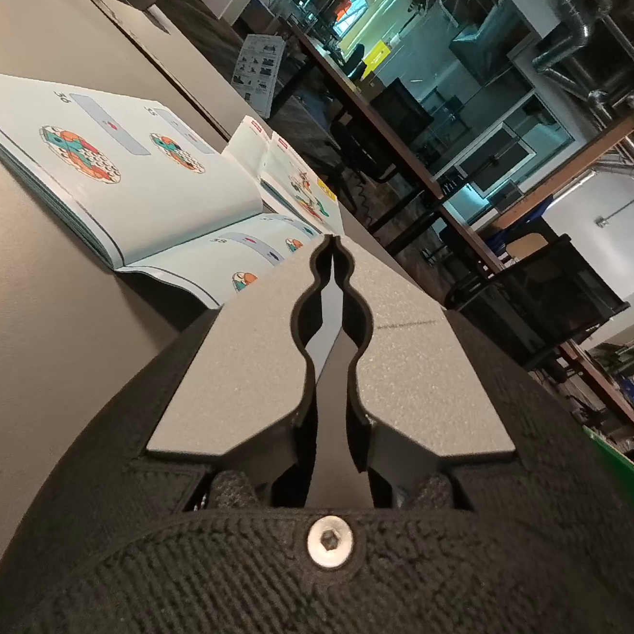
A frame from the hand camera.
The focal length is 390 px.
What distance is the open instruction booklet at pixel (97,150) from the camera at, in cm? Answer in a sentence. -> The open instruction booklet at pixel (97,150) has a depth from the camera of 21.5 centimetres.
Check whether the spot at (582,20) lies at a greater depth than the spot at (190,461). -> yes
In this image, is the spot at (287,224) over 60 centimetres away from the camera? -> no
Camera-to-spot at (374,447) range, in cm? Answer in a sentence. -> The distance between the lens and the spot at (374,447) is 7.5 centimetres.
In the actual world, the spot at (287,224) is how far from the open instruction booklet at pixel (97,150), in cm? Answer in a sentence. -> Taking depth into account, the spot at (287,224) and the open instruction booklet at pixel (97,150) are 13.4 centimetres apart.
